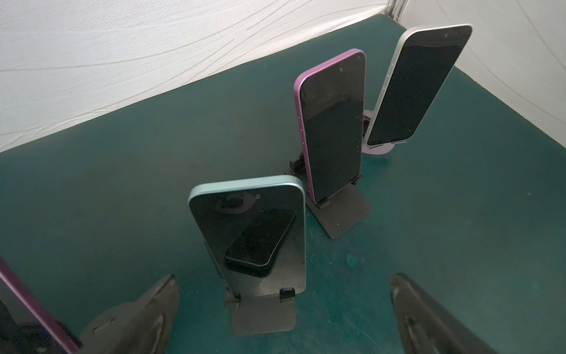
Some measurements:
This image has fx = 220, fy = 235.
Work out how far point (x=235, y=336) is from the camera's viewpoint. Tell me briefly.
Close to 9.7 inches.
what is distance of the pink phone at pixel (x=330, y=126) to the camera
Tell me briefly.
About 8.0 inches from the camera.
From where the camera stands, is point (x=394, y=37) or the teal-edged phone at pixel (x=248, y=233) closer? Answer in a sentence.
That's the teal-edged phone at pixel (x=248, y=233).
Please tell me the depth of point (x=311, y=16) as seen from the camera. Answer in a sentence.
Point (x=311, y=16) sits about 17.6 inches away.
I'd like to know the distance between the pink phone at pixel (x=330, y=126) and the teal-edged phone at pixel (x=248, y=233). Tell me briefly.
approx 4.5 inches
